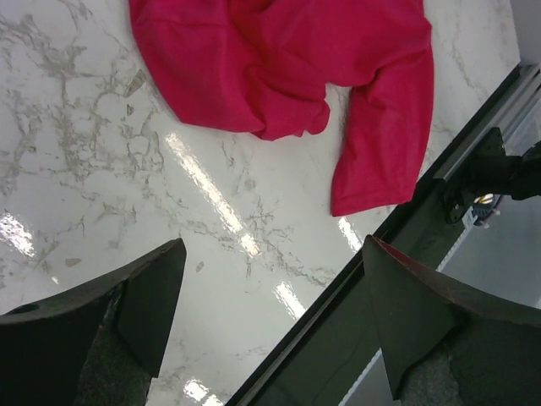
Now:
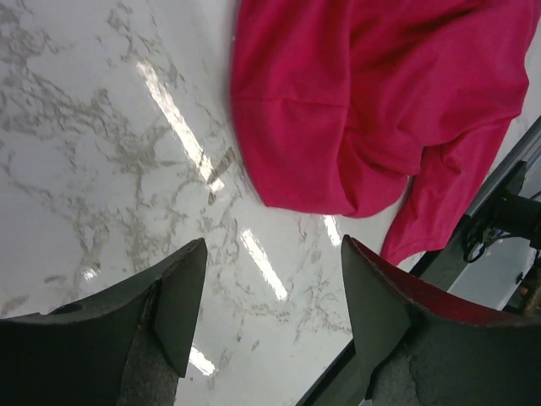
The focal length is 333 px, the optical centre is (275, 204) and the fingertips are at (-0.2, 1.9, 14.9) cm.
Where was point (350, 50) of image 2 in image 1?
out of view
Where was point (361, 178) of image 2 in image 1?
[266, 100]
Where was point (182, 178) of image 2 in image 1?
[100, 88]
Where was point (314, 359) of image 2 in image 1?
[277, 304]
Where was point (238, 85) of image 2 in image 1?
[133, 17]
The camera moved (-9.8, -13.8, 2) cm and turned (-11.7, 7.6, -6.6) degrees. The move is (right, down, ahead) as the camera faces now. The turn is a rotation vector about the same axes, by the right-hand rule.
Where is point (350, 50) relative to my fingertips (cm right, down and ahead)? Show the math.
In image 1: out of view, so can't triangulate
Depth by eye ≈ 21.0 cm
Right of the camera = (x - centre x) × depth / focal length = (350 - 275) × 21.0 / 333 = 4.7 cm
Down from the camera = (y - centre y) × depth / focal length = (50 - 204) × 21.0 / 333 = -9.7 cm
From the fingertips = (right, down, depth) - fingertips = (4.7, -9.7, 21.0) - (-0.2, 1.9, 14.9) = (4.9, -11.6, 6.1) cm
Between the fingers? no
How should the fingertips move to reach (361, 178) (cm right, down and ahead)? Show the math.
In image 1: (266, 100)
Lens distortion: small
With the camera's turn undone = (266, 100) rotated by (11.7, -7.6, 6.6) degrees = (236, 14)
Disparity in y = 14 - 178 = -164 px
Pixels from centre = 14 - 204 = -190 px
Depth = (focal length × move down - pixels from centre × move ahead) / disparity = (333 × (-13.8) - (-190) × 2) / (-164) = (-4595.4 - (-380)) / (-164) = -4215.4 / (-164) = 25.7 cm
Right of the camera = (x - centre x) × depth / focal length = (361 - 275) × 25.7 / 333 = 6.6 cm
Down from the camera = (y - centre y) × depth / focal length = (178 - 204) × 25.7 / 333 = -2.0 cm
From the fingertips = (right, down, depth) - fingertips = (6.6, -2.0, 25.7) - (-0.2, 1.9, 14.9) = (6.8, -3.9, 10.8) cm
Between the fingers? no
